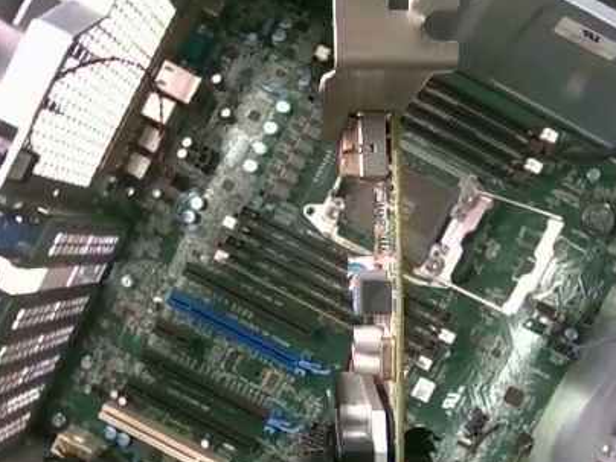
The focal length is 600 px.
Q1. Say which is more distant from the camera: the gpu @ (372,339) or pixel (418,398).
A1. pixel (418,398)

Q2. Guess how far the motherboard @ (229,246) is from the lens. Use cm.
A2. 37.2 cm

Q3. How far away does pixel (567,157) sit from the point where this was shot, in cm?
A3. 37.0 cm

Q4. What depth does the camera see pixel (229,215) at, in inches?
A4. 14.3 in

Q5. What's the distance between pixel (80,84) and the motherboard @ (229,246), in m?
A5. 0.128 m

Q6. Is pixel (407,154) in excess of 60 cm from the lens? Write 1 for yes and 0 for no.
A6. 0

